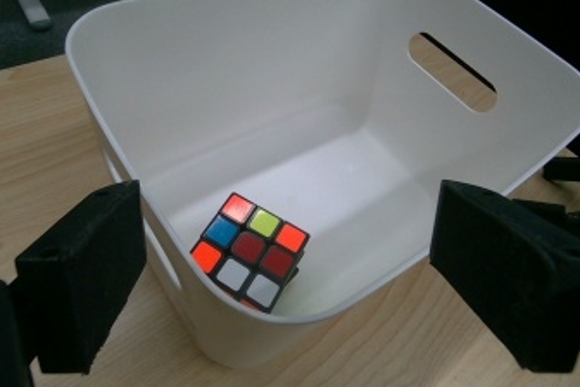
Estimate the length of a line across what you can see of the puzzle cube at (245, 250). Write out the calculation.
Actual size ≈ 5.7 cm
Endpoints: (207, 227), (291, 278)
Size in pixels = √((291 - 207)² + (278 - 227)²) = 98 px
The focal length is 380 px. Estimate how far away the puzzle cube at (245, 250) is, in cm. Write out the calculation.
Depth = focal length × actual size / size in pixels = 380 × 5.7 / 98 = 22.1 cm
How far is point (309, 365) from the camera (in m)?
0.25
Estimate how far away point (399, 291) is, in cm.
28.8
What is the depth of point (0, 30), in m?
1.28
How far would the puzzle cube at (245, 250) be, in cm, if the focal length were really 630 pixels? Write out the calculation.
Depth = focal length × actual size / size in pixels = 630 × 5.7 / 98 = 36.6 cm
